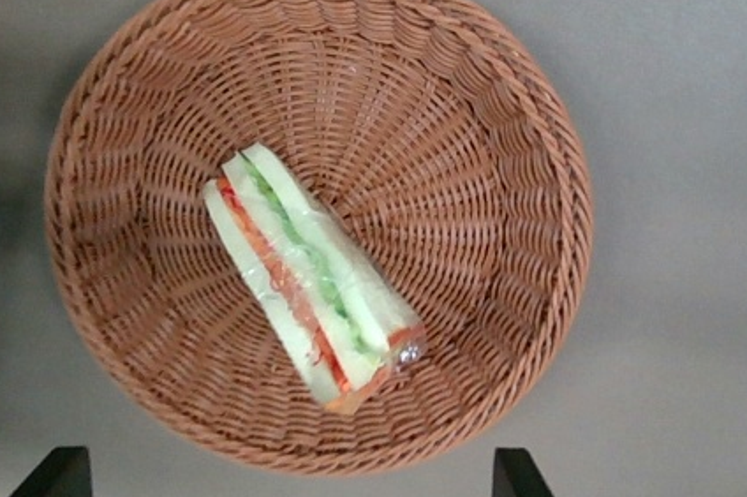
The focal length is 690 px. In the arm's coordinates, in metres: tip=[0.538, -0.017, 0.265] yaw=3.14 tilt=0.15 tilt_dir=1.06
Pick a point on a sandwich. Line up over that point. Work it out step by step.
Sandwich: at (346, 326)
Where the gripper would land: (355, 203)
Error right in the picture: about 0.001 m
Error up in the picture: about -0.035 m
Picture right, in the arm's axes = (cos(yaw), sin(yaw)) = (cos(3.14), sin(3.14)) = (-1.000, 0.002)
Picture up, in the arm's axes = (-sin(yaw), cos(yaw)) = (-0.002, -1.000)
Move = error right * picture right + error up * picture up = 0.001 * (-1.000, 0.002) + (-0.035) * (-0.002, -1.000) = (-0.001, 0.035) m
New position = tip + move = (0.538, -0.017) + (-0.001, 0.035) = (0.537, 0.018) m
Distance to move = sqrt((-0.001)^2 + 0.035^2) = 0.035 m
Already lined up (within 0.02 m)? 0.035 >= 0.02, so no
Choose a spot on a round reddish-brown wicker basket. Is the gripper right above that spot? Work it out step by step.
Round reddish-brown wicker basket: at (388, 89)
Where the gripper would land: (355, 203)
Error right in the picture: about 0.019 m
Error up in the picture: about 0.066 m
Picture right, in the arm's axes = (cos(yaw), sin(yaw)) = (cos(3.14), sin(3.14)) = (-1.000, 0.002)
Picture up, in the arm's axes = (-sin(yaw), cos(yaw)) = (-0.002, -1.000)
Move = error right * picture right + error up * picture up = 0.019 * (-1.000, 0.002) + 0.066 * (-0.002, -1.000) = (-0.019, -0.066) m
New position = tip + move = (0.538, -0.017) + (-0.019, -0.066) = (0.519, -0.083) m
Distance to move = sqrt((-0.019)^2 + (-0.066)^2) = 0.069 m
Lined up (within 0.02 m)? 0.069 >= 0.02, so no
